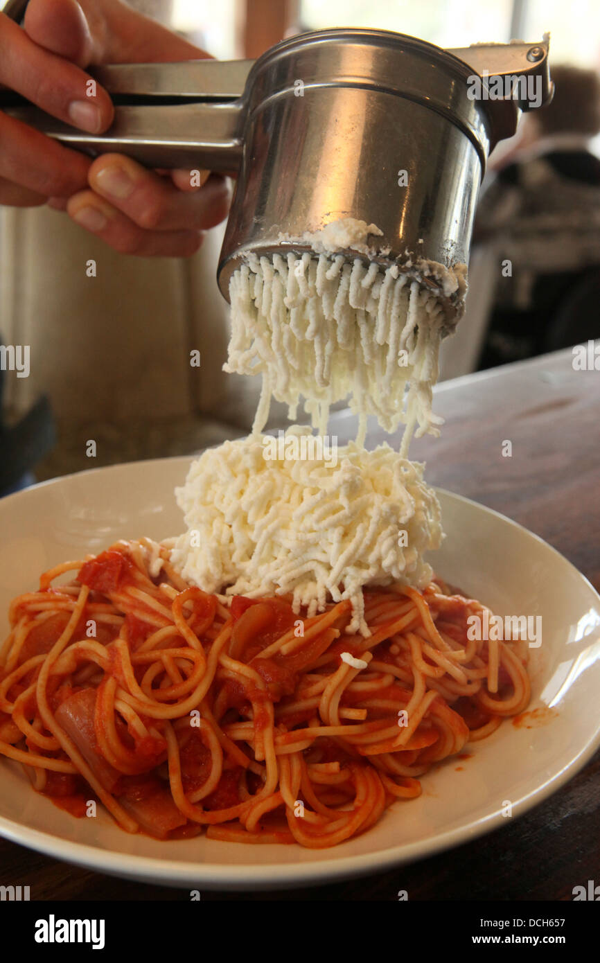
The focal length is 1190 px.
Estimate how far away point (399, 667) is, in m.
0.429
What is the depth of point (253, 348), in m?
0.417
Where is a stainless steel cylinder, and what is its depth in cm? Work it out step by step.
Position in the image: (360, 145)
Edge pixels: (242, 165), (513, 122)
Size in the image = √((513 - 242)² + (165 - 122)²) = 274 px
Physical size ≈ 8.6 cm
Depth = focal length × physical size / size in the image = 1190 × 8.6 / 274 = 37.4 cm
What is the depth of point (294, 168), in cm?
37.5
